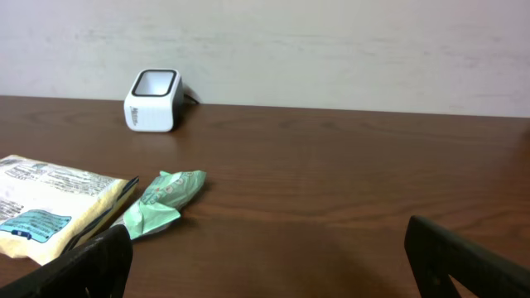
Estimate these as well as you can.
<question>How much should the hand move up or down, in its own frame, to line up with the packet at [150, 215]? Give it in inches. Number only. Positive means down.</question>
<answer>3.9</answer>
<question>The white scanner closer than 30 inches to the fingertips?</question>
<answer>yes</answer>
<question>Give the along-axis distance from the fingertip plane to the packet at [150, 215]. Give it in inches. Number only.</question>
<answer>5.5</answer>
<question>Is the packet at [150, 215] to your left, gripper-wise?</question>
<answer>yes</answer>
